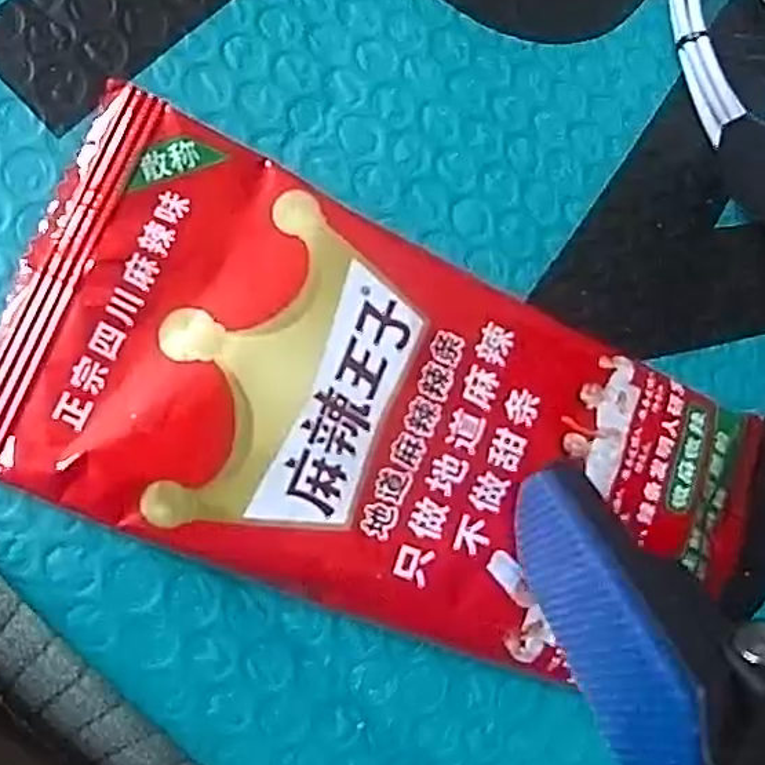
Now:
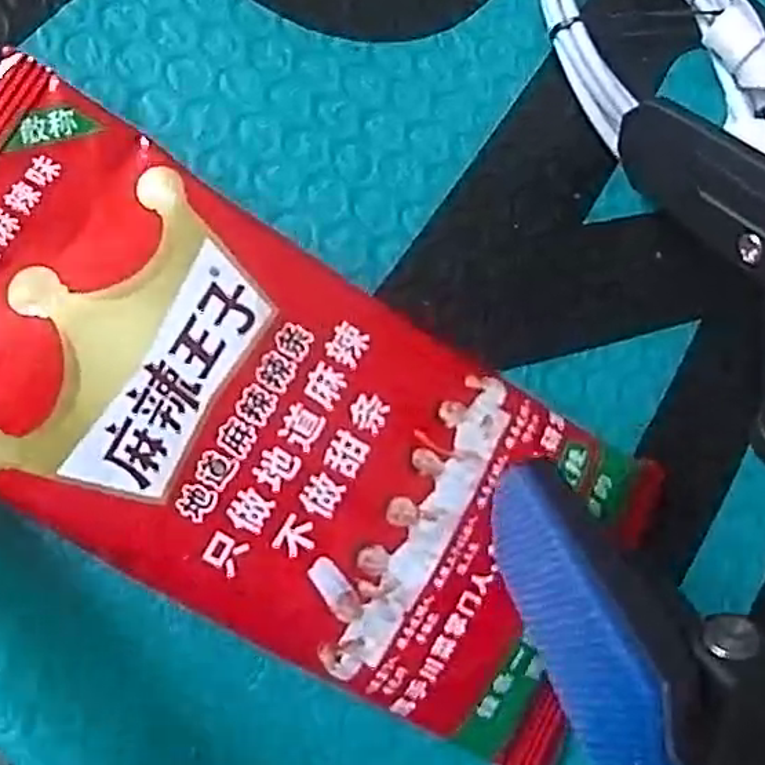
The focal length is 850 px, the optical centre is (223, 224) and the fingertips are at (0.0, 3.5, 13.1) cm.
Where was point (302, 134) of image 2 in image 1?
[478, 124]
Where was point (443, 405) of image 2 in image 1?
[582, 389]
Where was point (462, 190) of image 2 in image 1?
[614, 190]
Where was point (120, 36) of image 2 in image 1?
[312, 15]
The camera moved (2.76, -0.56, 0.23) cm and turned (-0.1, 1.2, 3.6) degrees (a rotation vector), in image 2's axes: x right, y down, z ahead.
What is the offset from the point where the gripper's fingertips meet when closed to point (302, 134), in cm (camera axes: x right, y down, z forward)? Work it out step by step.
Same point in image 1: (478, 124)
Lens distortion: small
Without the rotation = (478, 124) rotated by (0.1, -1.2, -3.6) degrees = (452, 108)
Parallax in x = 452 - 302 = 150 px
Pixels from centre = 452 - 223 = 229 px
Depth = (focal length · move right - pixels from centre · move ahead) / parallax = (850 · 2.76 - 229 · 0.23) / 150 = (2346 - 52.67) / 150 = 2293.33 / 150 = 15.3 cm
Right of the camera = (x - centre x) · depth / focal length = (302 - 223) · 15.3 / 850 = 1.4 cm
Down from the camera = (y - centre y) · depth / focal length = (134 - 224) · 15.3 / 850 = -1.6 cm
Offset = (right, down, depth) - fingertips = (1.4, -1.6, 15.3) - (0.0, 3.5, 13.1) = (1.4, -5.1, 2.2) cm
Between the fingers? no
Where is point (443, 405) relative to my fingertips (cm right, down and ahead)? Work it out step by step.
Same point in image 1: (582, 389)
Lens distortion: too large to triangulate
Depth ≈ 13.0 cm
Right of the camera ≈ 3.5 cm
Down from the camera ≈ 2.9 cm
Offset = (right, down, depth) - fingertips = (3.5, 2.9, 13.0) - (0.0, 3.5, 13.1) = (3.5, -0.6, -0.1) cm
Between the fingers? maybe
